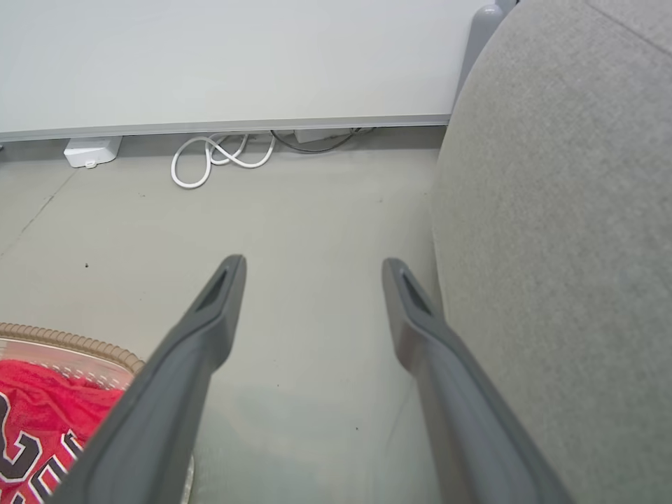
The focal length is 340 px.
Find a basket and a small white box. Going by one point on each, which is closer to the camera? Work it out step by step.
Basket: pixel (12, 329), depth ≈ 26.7 cm
Small white box: pixel (92, 150), depth ≈ 67.2 cm
Comparison: 26.7 < 67.2
Answer: basket
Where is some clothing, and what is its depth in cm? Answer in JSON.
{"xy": [12, 420], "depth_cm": 27.6}
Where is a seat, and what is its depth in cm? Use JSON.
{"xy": [606, 246], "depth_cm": 12.0}
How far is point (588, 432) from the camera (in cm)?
11.3
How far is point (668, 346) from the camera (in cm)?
9.3
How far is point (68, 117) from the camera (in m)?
0.619
